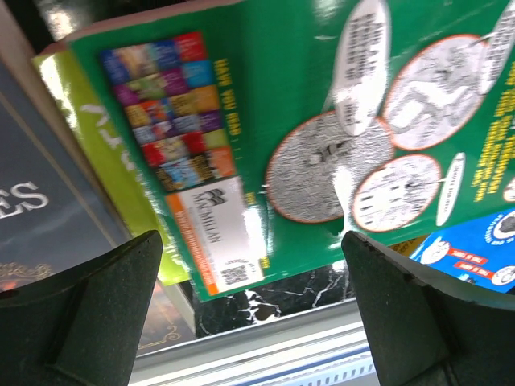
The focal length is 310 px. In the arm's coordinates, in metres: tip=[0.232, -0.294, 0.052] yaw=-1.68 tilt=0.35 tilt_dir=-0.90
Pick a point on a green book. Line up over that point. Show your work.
Green book: pixel (61, 72)
Spot straight below the gripper: (254, 236)
Error right in the picture ≈ -0.063 m
Error up in the picture ≈ 0.076 m
Picture right, in the arm's axes = (cos(yaw), sin(yaw)) = (cos(-1.68), sin(-1.68)) = (-0.109, -0.994)
Picture up, in the arm's axes = (-sin(yaw), cos(yaw)) = (0.994, -0.109)
Move = error right × picture right + error up × picture up = -0.063 × (-0.109, -0.994) + 0.076 × (0.994, -0.109) = (0.082, 0.054) m
New position = tip + move = (0.232, -0.294) + (0.082, 0.054) = (0.314, -0.240) m
Distance to move = √(0.082² + 0.054²) = 0.098 m
Lined up to begin with (within 0.02 m)? 0.098 ≥ 0.02, so no
